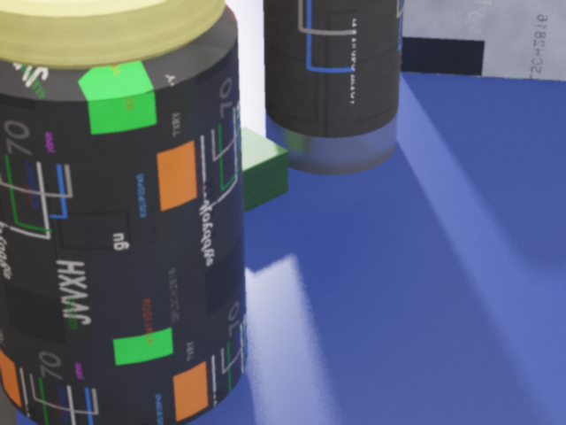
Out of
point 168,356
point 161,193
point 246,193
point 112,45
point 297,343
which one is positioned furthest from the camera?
point 246,193

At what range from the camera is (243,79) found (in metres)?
0.487

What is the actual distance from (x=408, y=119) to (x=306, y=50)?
0.071 metres

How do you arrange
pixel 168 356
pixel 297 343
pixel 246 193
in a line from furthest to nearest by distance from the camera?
pixel 246 193 > pixel 297 343 > pixel 168 356

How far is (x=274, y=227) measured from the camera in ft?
1.317

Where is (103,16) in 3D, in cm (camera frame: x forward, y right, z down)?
(25.2, -3.7, -4.0)

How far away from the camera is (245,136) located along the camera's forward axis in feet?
1.367

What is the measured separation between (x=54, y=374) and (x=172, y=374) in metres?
0.029

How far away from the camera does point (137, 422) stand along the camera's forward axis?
310 millimetres

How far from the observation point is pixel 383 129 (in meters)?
0.426

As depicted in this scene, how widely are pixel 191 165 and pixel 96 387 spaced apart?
64mm

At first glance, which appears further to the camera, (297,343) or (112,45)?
(297,343)

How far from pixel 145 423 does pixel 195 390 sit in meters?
0.015

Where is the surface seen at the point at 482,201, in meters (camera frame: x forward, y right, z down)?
(0.413, 0.067, -0.004)

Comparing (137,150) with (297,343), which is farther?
(297,343)

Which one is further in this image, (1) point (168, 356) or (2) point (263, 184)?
(2) point (263, 184)

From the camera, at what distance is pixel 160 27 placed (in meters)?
0.259

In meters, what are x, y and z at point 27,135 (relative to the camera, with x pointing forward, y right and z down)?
(0.265, -0.055, -0.016)

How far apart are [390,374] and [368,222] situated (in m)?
0.075

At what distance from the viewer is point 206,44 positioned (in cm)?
27.3

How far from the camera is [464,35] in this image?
0.478 metres

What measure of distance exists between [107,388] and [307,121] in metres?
0.146

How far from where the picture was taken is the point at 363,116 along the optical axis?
16.41 inches
